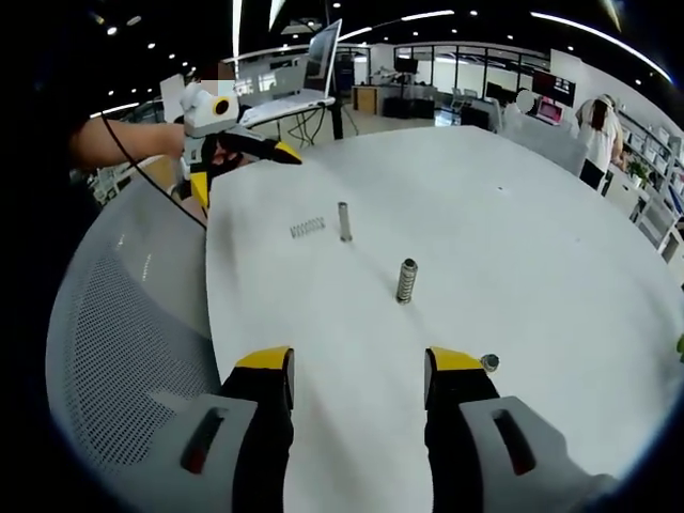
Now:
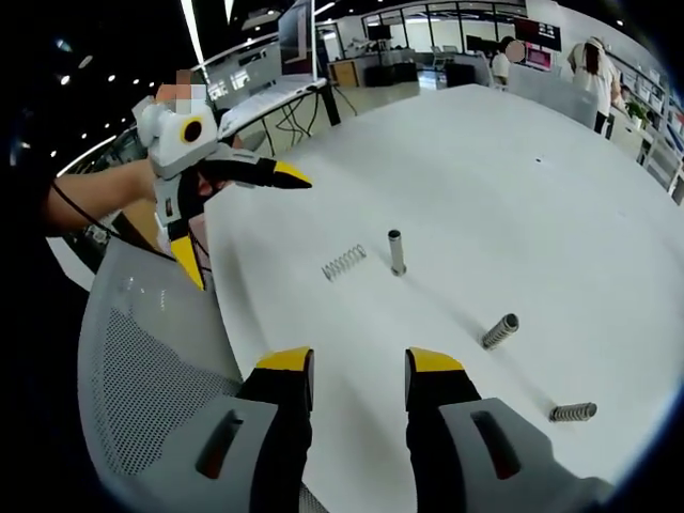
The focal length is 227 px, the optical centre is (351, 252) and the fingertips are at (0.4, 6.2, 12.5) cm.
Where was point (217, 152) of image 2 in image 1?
[235, 128]
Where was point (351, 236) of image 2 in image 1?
[316, 209]
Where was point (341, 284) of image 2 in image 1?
[301, 242]
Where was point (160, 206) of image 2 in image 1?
[187, 153]
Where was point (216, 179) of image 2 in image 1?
[229, 150]
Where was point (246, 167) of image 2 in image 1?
[254, 142]
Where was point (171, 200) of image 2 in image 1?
[196, 151]
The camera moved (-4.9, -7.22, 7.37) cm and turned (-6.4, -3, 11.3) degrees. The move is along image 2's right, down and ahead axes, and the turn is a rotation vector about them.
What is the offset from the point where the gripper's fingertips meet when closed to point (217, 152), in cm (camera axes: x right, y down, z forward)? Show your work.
Same point in image 1: (235, 128)
Lens distortion: too large to triangulate
Estimated depth ≈ 20.9 cm
Right of the camera ≈ -15.5 cm
Down from the camera ≈ -11.6 cm
Offset = (right, down, depth) − fingertips = (-15.5, -11.6, 20.9) − (0.4, 6.2, 12.5) = (-15.9, -17.8, 8.4) cm
Would closing now pinch that exact spot? no
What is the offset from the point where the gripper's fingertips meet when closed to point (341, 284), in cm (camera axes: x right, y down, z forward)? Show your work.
Same point in image 1: (301, 242)
Lens distortion: small
Without the rotation = (301, 242) rotated by (6.4, 3, -11.3) degrees = (309, 226)
Shift in y = 226 − 284 = -58 px
Pixels from centre = 226 − 252 = -26 px
Depth = (focal length × move down − pixels from centre × move ahead) ÷ shift = (227 × (-7.22) − (-26) × 7.37) ÷ (-58) = (-1638.94 − (-191.62)) ÷ (-58) = -1447.32 ÷ (-58) = 25.0 cm
Right of the camera = (x − centre x) × depth ÷ focal length = (341 − 351) × 25.0 ÷ 227 = -1.1 cm
Down from the camera = (y − centre y) × depth ÷ focal length = (284 − 252) × 25.0 ÷ 227 = 3.5 cm
Offset = (right, down, depth) − fingertips = (-1.1, 3.5, 25.0) − (0.4, 6.2, 12.5) = (-1.5, -2.7, 12.5) cm
Would closing now pinch that exact spot? no
